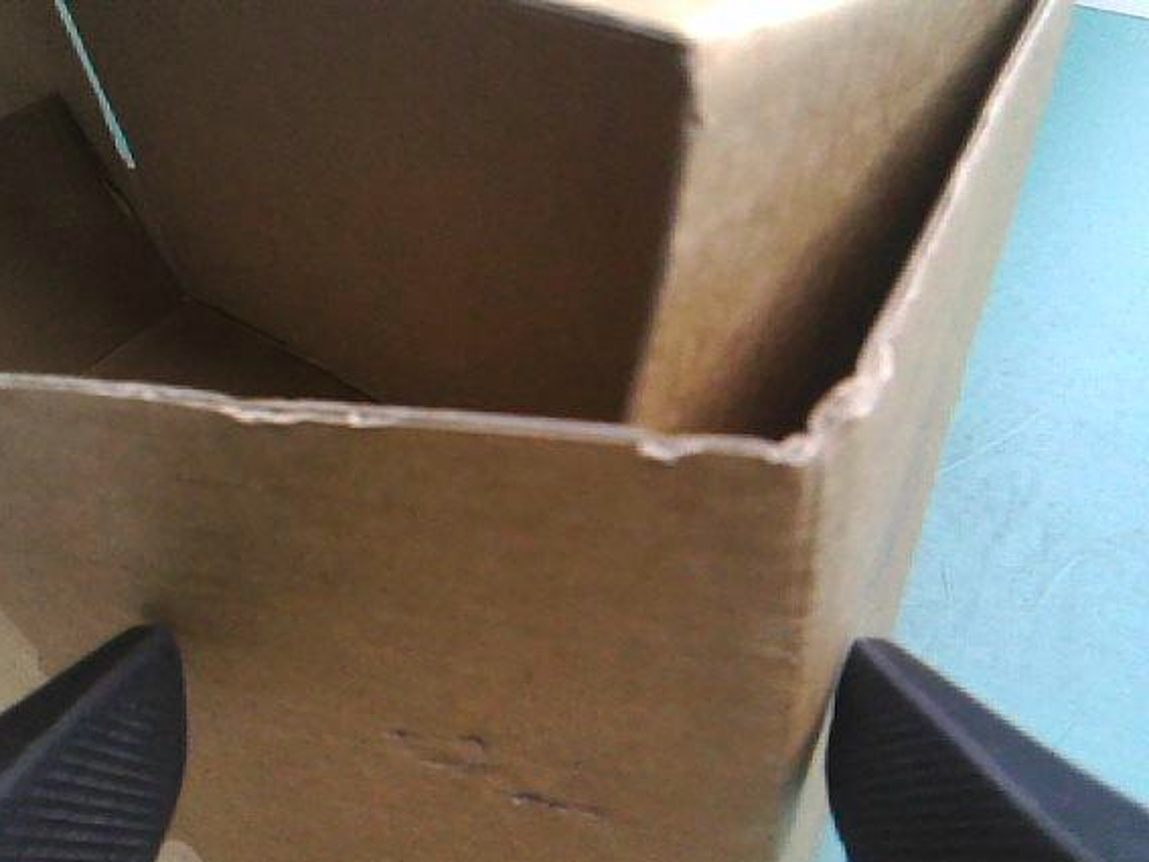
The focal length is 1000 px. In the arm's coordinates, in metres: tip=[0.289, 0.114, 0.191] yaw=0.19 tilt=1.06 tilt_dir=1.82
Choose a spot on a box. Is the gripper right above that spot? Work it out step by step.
Box: at (562, 477)
Going straight down, the gripper lands at: (508, 702)
Offset right in the picture ≈ 0.008 m
Offset up in the picture ≈ -0.004 m
Picture right, in the arm's axes = (cos(yaw), sin(yaw)) = (cos(0.19), sin(0.19)) = (0.982, 0.189)
Picture up, in the arm's axes = (-sin(yaw), cos(yaw)) = (-0.189, 0.982)
Move = offset right × picture right + offset up × picture up = 0.008 × (0.982, 0.189) + (-0.004) × (-0.189, 0.982) = (0.009, -0.002) m
New position = tip + move = (0.289, 0.114) + (0.009, -0.002) = (0.298, 0.112) m
Distance to move = √(0.009² + (-0.002)²) = 0.009 m
Lined up (within 0.02 m)? 0.009 < 0.02, so yes
